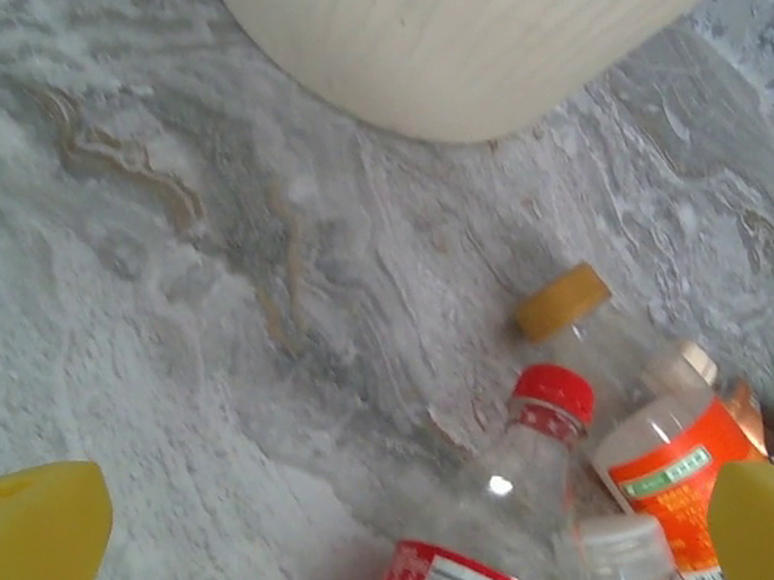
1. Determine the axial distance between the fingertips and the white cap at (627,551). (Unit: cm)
8.2 centimeters
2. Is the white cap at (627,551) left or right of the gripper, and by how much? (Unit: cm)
7.8 centimeters to the right
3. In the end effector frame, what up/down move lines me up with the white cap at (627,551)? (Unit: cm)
11.0 centimeters down
